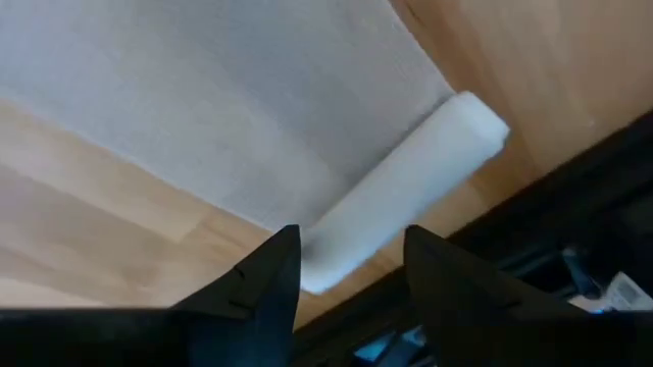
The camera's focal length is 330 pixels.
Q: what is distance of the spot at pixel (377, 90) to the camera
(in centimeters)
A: approximately 9.3 centimeters
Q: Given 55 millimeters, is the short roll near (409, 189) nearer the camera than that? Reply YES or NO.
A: NO
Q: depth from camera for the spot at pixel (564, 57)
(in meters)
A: approximately 0.098 meters
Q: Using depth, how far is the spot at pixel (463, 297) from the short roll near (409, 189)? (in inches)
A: approximately 1.5 inches
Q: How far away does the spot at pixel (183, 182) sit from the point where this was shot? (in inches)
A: approximately 3.9 inches
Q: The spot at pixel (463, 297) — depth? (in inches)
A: approximately 2.9 inches
